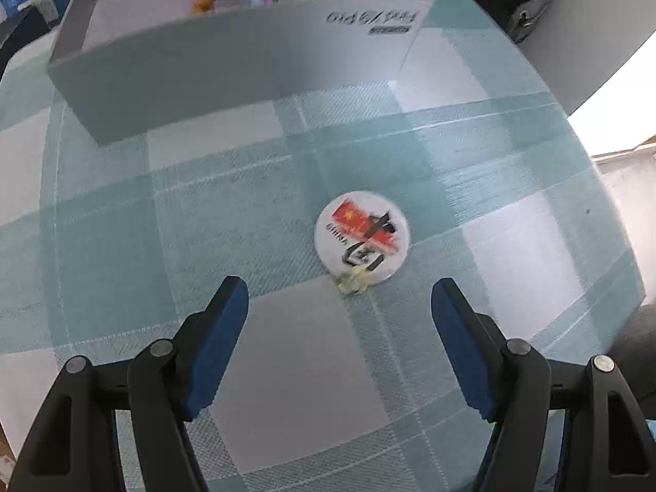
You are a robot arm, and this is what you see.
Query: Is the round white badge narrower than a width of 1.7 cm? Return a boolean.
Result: false
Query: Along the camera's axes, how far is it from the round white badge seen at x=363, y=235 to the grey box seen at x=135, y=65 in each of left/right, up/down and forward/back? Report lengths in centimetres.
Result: 9.4 cm left, 7.1 cm up and 3.5 cm back
